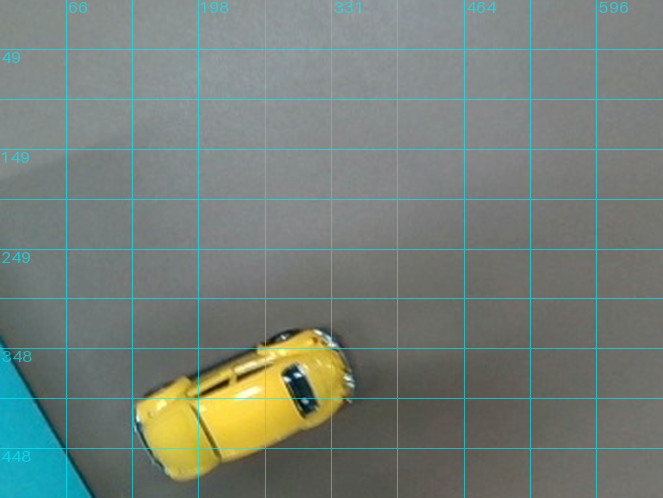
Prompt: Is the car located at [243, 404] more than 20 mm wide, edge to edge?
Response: Yes.

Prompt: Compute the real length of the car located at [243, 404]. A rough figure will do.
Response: 105 mm.

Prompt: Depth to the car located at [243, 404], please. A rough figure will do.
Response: 342 mm.

